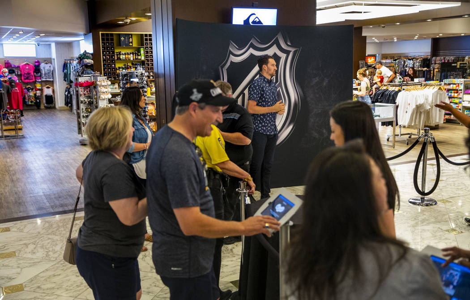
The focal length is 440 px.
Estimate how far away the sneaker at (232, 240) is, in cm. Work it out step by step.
Edges: (223, 241), (241, 239)
Actual size across the line of sight ≈ 17.5 cm
Size in the image = sqrt((241 - 223)^2 + (241 - 239)^2) = 18 px
Depth = focal length * actual size / size in the image = 440 * 17.5 / 18 = 427.8 cm
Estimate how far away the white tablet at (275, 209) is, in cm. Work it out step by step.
Edges: (254, 215), (302, 200)
Actual size across the line of sight ≈ 18.8 cm
Size in the image = sqrt((302 - 254)^2 + (215 - 200)^2) = 50 px
Depth = focal length * actual size / size in the image = 440 * 18.8 / 50 = 165.4 cm
